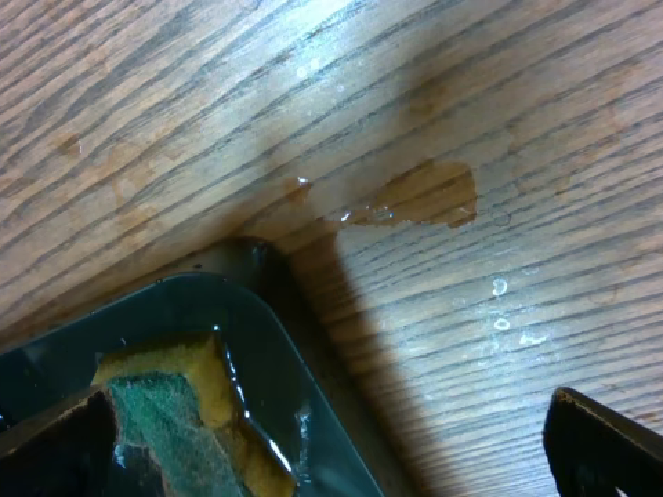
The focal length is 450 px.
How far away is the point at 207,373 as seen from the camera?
16.7 centimetres

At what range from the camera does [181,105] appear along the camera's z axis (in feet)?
0.497

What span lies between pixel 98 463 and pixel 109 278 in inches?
4.37

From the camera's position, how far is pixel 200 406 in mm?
163

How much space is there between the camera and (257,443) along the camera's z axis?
19.2 centimetres

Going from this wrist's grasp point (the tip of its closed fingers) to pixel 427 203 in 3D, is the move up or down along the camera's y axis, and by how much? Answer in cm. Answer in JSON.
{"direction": "up", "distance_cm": 5.0}

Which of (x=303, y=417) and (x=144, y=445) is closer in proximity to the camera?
(x=144, y=445)

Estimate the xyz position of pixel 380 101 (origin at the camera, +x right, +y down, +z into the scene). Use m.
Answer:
(0.016, -0.047, 0.143)

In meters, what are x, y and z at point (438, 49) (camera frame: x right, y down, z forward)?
(0.032, -0.060, 0.135)

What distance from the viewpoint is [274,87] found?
0.145 meters

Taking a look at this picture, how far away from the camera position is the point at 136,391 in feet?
0.529

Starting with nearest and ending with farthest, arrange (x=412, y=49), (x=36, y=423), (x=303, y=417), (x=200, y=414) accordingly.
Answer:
(x=36, y=423), (x=412, y=49), (x=200, y=414), (x=303, y=417)

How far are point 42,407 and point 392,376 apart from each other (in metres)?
0.169

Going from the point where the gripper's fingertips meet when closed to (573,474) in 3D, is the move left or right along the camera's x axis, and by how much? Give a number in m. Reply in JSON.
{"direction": "right", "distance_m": 0.047}

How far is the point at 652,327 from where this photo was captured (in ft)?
0.540

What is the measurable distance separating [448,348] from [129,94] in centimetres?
15.1

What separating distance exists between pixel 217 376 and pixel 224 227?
0.188 ft

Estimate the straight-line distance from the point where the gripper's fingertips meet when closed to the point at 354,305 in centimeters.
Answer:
8.3

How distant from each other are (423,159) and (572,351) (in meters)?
0.096

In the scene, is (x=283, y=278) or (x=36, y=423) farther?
(x=283, y=278)

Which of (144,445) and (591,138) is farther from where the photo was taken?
(144,445)

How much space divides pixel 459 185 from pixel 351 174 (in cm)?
3.7

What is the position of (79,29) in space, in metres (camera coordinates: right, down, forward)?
(-0.083, -0.072, 0.145)

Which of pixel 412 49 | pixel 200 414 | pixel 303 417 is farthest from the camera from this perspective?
pixel 303 417

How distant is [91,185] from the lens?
168mm

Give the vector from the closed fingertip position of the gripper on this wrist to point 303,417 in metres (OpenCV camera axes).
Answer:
(-0.011, 0.039, 0.098)

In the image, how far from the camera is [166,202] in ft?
0.549
